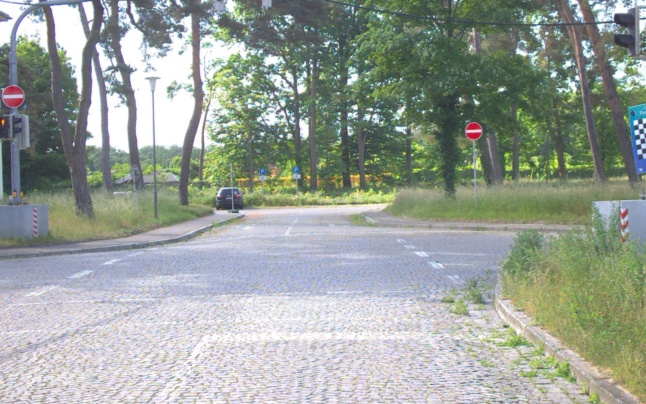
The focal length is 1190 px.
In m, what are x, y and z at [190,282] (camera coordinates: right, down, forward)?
(-2.07, 1.24, 18.50)

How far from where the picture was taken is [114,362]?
10.2 meters

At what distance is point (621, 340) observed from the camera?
9303mm

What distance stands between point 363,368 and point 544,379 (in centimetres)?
147

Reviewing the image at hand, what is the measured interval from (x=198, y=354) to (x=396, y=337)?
2.14 m

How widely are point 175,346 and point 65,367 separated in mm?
1227

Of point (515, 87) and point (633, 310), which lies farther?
point (515, 87)

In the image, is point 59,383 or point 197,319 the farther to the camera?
point 197,319

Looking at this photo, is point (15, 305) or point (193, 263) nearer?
point (15, 305)

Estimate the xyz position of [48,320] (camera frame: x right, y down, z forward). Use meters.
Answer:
(-3.27, 1.40, 14.15)

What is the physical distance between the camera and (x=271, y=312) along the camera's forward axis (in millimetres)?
13880

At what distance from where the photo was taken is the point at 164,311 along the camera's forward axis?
14282 millimetres

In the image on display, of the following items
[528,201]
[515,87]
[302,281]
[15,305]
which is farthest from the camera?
[515,87]

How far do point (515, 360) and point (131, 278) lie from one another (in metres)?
10.3

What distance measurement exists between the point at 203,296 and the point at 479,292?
3687 millimetres

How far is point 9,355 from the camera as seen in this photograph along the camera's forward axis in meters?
11.1

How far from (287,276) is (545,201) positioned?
2062cm

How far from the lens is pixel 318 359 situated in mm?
10214

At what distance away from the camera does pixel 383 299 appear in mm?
15106

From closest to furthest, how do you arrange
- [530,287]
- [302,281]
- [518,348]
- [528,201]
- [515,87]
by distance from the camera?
[518,348], [530,287], [302,281], [528,201], [515,87]

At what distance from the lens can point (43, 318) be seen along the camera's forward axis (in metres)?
14.2

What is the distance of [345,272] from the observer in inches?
773

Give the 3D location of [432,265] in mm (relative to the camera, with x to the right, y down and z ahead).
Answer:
(1901, 1098, 20552)
